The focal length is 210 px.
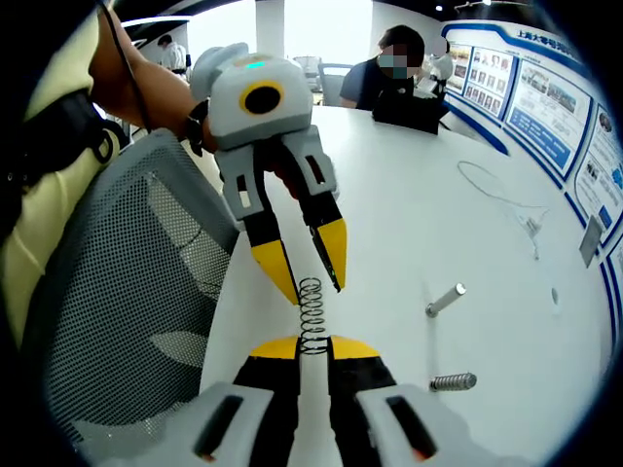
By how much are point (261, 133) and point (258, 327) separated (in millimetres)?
170

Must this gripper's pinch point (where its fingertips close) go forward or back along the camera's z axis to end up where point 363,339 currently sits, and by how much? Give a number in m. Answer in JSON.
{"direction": "forward", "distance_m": 0.049}

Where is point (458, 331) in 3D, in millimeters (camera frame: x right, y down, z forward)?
(160, 102, 172)

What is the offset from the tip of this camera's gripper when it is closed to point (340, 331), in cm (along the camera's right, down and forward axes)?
(2.0, 2.4, 5.4)

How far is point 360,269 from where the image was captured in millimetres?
223

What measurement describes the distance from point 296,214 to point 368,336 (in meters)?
0.175

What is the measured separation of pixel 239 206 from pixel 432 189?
339 millimetres

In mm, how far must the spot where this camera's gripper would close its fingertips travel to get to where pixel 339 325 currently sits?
64

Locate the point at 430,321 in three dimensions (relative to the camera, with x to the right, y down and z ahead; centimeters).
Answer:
(12.4, 8.7, 18.3)

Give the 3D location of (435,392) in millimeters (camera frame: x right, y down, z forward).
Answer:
(119, 151, 134)

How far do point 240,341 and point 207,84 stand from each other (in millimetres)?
216

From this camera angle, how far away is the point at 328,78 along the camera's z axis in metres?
0.906

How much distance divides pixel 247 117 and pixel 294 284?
11.8 centimetres

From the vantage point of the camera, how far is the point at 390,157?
387mm

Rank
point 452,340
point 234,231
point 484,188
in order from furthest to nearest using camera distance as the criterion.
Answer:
point 484,188
point 234,231
point 452,340

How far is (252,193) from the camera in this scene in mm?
135

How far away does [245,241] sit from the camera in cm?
24.2

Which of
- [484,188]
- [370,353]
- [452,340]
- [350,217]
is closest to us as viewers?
[370,353]

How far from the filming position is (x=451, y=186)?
1.114 feet

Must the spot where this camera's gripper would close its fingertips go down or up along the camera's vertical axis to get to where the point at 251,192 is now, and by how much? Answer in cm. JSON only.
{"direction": "up", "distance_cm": 9.5}

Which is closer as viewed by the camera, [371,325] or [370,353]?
[370,353]

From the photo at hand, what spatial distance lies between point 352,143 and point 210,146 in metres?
0.327

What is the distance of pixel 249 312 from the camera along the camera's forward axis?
0.617 feet

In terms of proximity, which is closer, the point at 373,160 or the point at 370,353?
the point at 370,353

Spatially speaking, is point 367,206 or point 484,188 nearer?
point 367,206

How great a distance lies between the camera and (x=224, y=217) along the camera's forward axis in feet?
0.772

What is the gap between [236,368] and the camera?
0.501 ft
